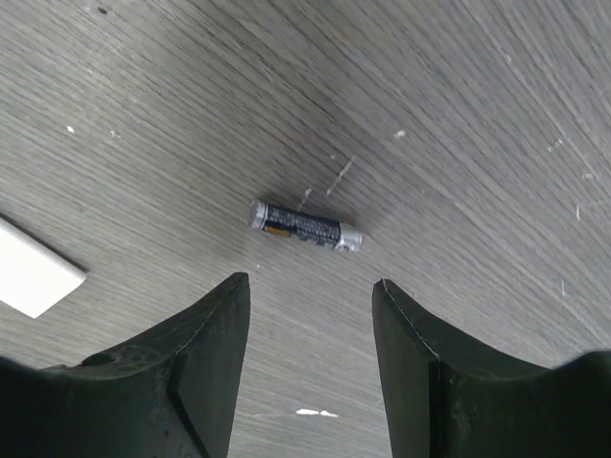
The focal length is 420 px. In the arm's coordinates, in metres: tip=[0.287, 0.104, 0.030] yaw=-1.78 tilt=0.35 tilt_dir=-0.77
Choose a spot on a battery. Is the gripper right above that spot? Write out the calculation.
Battery: pixel (326, 232)
Spot straight below the gripper: (301, 249)
Error right in the image ~ 0.008 m
Error up in the image ~ 0.012 m
Image right, in the arm's axes = (cos(yaw), sin(yaw)) = (cos(-1.78), sin(-1.78)) = (-0.208, -0.978)
Image up, in the arm's axes = (-sin(yaw), cos(yaw)) = (0.978, -0.208)
Move = error right * image right + error up * image up = 0.008 * (-0.208, -0.978) + 0.012 * (0.978, -0.208) = (0.010, -0.010) m
New position = tip + move = (0.287, 0.104) + (0.010, -0.010) = (0.297, 0.094) m
Length of the move = sqrt(0.010**2 + (-0.010)**2) = 0.014 m
Lined up (within 0.02 m)? 0.014 < 0.02, so yes
